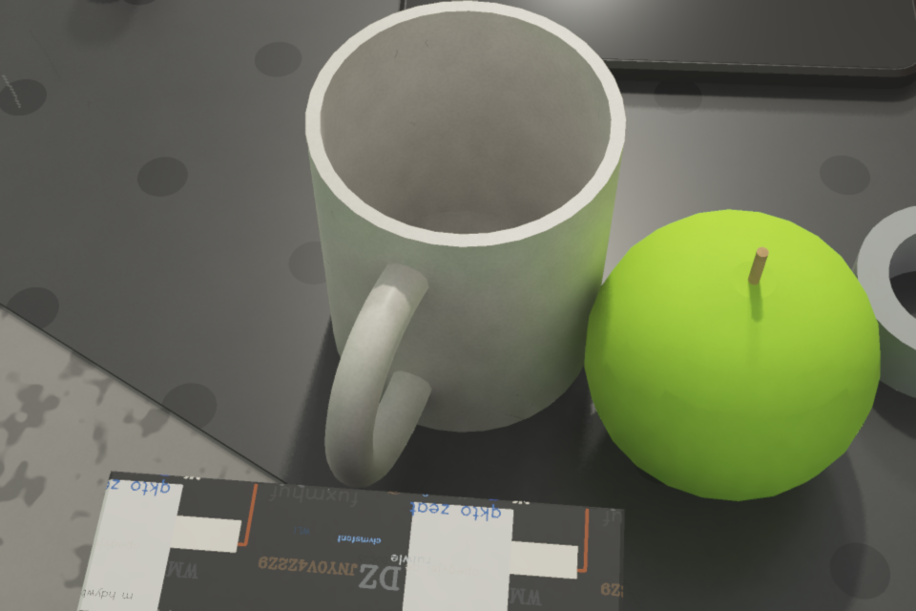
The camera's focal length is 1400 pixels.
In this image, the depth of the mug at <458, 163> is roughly 355 mm.
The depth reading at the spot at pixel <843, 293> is 296 mm.
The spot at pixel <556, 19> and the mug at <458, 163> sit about 74 mm from each other.
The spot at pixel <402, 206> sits 363 mm from the camera.
